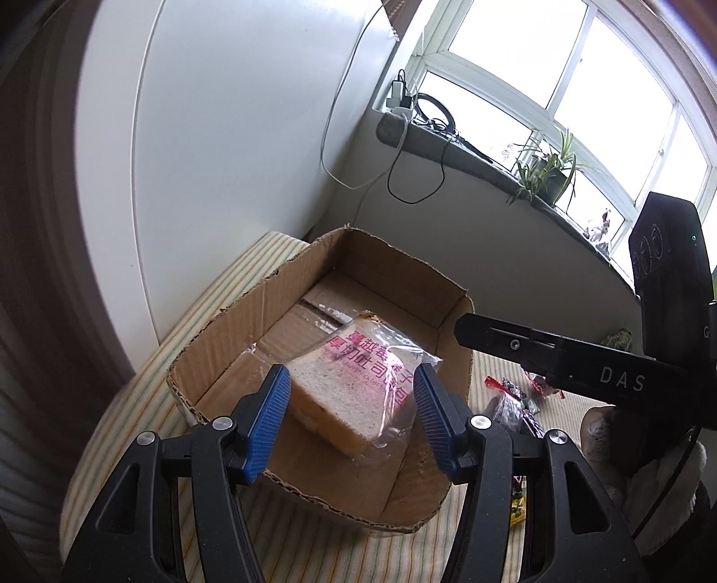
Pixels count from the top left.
Looking through the camera, the point at (348, 357) is about 0.200 metres away.
Between the point at (201, 217) and the point at (408, 498), the lens is nearest to the point at (408, 498).
The estimated depth of the point at (121, 360) from the camera is 0.140 metres.
The estimated depth of the point at (391, 134) from the camera is 0.574 metres.
From the lens, the point at (265, 166) is about 0.266 metres away.
The photo places the point at (422, 339) at a depth of 0.303 metres.
